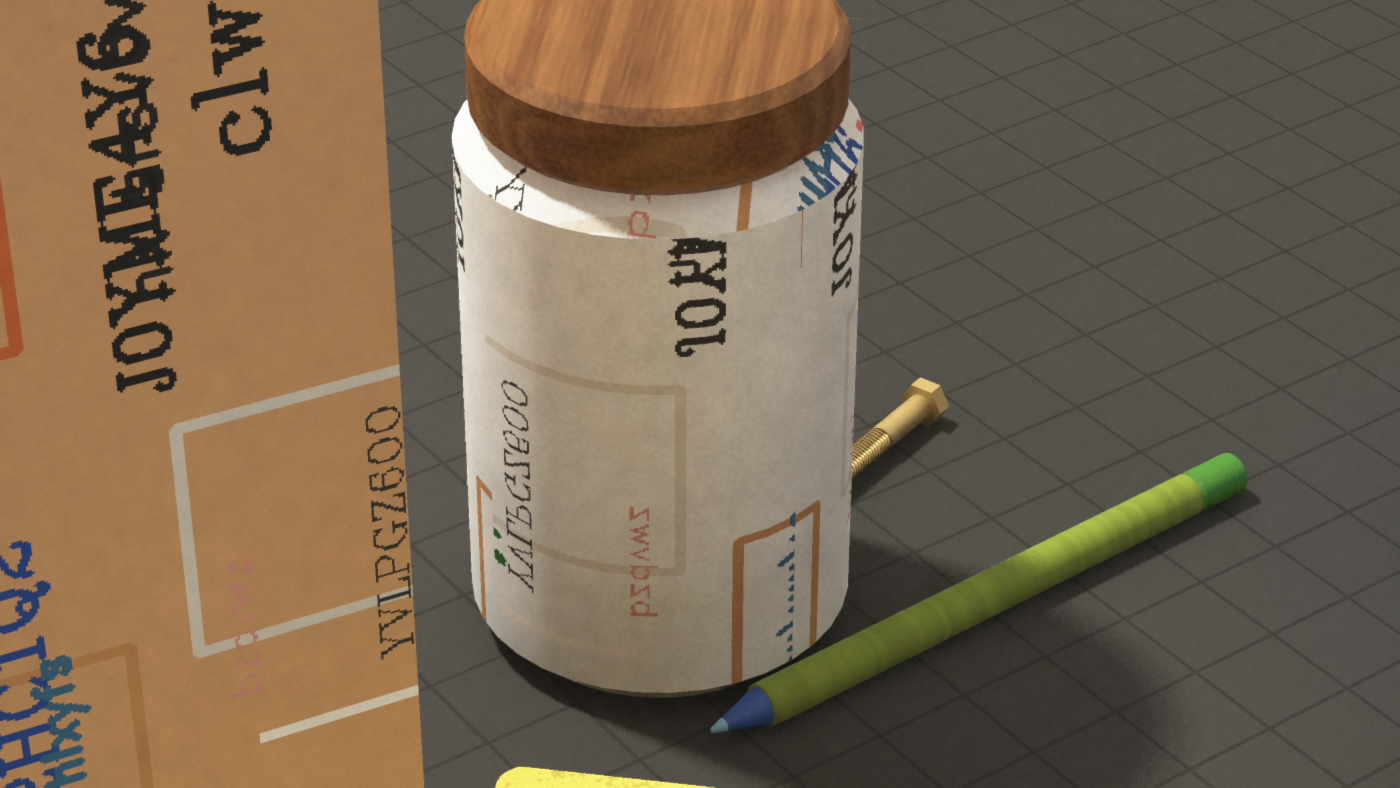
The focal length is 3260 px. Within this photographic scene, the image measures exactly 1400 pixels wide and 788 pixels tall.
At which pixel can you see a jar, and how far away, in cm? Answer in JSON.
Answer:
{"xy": [658, 332], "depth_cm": 50.1}

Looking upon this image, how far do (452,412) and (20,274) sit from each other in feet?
0.874

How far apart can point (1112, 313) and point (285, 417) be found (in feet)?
0.979

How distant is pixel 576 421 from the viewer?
51.4 cm

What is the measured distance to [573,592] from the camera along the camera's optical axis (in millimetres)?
533

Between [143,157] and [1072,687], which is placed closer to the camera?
[143,157]

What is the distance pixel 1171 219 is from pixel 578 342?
0.212 m

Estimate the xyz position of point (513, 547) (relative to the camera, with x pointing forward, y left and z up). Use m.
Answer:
(0.537, 0.031, -0.025)

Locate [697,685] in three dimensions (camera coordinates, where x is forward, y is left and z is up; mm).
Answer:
(541, 0, -48)

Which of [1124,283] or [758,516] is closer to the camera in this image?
[758,516]

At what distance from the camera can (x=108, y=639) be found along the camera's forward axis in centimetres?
38.6

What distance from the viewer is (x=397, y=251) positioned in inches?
26.28

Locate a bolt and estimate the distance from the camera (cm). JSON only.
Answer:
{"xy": [900, 422], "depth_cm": 60.7}

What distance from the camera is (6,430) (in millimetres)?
365

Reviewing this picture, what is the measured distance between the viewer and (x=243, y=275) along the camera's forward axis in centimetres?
36.9

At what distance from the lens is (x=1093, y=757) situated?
53.7cm

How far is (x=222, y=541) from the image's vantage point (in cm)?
38.7

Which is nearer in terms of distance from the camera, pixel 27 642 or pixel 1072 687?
pixel 27 642

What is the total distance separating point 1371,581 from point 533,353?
0.164 meters
